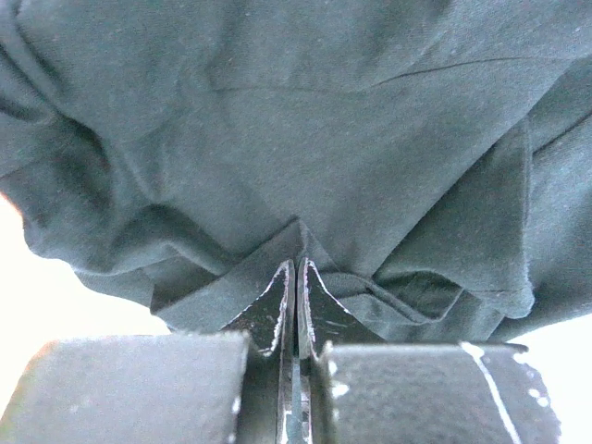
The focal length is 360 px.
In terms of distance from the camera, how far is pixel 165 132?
5.27 inches

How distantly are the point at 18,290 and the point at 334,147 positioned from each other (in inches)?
7.70

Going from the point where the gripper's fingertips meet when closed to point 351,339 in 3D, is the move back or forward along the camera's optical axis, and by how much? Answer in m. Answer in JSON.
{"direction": "back", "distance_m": 0.074}

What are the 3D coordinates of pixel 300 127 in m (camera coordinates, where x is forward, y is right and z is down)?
(0.136, 0.000, -0.036)

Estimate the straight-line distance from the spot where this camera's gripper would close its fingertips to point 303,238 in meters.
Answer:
0.01

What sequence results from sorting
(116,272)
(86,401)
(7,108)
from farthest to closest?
(116,272) → (7,108) → (86,401)

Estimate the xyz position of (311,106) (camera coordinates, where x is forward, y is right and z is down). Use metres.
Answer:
(0.131, 0.004, -0.042)

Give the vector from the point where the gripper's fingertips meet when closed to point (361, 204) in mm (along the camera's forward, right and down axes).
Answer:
(2, 27, -26)

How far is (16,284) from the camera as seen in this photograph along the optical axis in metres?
0.20

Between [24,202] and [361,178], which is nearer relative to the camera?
[24,202]

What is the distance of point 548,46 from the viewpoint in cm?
11.4

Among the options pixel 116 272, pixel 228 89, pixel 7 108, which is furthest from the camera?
pixel 116 272

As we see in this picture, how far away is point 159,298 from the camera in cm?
18.4

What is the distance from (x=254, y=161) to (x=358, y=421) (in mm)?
124

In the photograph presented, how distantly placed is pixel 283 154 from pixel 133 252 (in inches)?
2.99

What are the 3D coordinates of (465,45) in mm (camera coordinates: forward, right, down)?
(116, 53, -57)

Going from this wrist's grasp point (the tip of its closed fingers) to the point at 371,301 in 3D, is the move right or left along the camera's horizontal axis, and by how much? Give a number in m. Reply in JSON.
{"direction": "right", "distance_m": 0.035}

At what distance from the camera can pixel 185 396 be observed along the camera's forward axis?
1.21 inches

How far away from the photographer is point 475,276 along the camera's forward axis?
5.71 inches

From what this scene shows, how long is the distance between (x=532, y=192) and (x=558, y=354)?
12.0 centimetres

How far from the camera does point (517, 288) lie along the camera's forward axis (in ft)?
0.46

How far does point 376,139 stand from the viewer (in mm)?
137

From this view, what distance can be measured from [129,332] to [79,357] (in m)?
0.20

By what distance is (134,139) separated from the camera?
0.13 meters

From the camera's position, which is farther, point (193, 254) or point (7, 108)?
point (193, 254)

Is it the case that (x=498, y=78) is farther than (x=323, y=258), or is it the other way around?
(x=323, y=258)

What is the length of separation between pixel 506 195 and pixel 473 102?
0.04 meters
